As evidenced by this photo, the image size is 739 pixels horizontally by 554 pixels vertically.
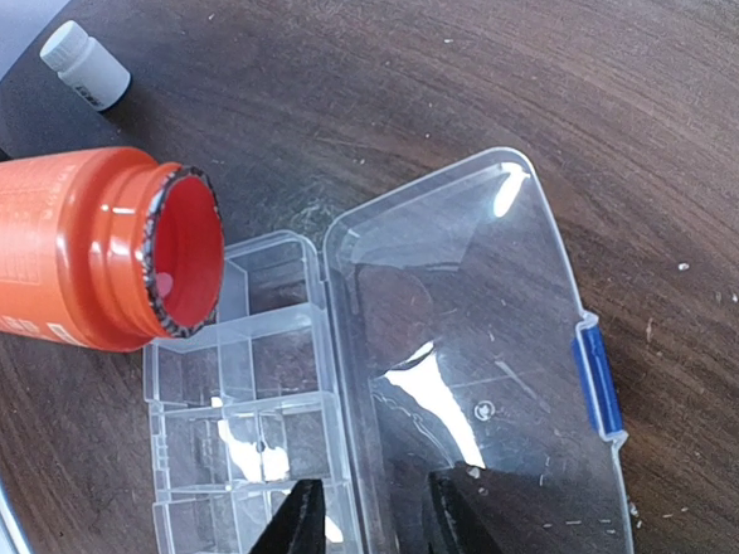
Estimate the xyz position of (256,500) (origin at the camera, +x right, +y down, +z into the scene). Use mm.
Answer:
(-35, 70, 118)

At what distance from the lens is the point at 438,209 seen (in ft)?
0.450

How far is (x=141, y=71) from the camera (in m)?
0.226

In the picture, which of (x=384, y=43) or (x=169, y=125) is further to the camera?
(x=169, y=125)

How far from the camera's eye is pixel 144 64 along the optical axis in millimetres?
229

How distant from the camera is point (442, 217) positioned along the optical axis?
0.135 metres

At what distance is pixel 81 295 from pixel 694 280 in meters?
0.166

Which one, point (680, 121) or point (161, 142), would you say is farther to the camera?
point (161, 142)

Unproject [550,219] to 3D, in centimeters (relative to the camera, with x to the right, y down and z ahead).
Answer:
(5.7, -1.8, 12.5)

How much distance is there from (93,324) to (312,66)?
0.151 metres

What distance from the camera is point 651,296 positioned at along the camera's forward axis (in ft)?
0.363

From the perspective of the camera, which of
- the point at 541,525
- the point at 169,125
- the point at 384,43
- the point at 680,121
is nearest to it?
the point at 541,525

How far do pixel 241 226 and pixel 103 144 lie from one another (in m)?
0.132

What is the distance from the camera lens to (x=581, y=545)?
93 mm

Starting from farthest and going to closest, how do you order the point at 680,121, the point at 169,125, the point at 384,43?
the point at 169,125 → the point at 384,43 → the point at 680,121

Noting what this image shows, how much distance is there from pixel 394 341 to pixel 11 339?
21.8 centimetres

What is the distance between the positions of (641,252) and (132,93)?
275 millimetres

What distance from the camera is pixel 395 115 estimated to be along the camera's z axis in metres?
0.157

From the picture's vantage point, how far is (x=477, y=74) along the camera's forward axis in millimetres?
154

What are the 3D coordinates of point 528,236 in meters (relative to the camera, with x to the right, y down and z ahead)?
(0.049, -0.012, 0.125)

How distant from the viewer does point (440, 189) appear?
0.140m

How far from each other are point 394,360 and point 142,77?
23.4 cm
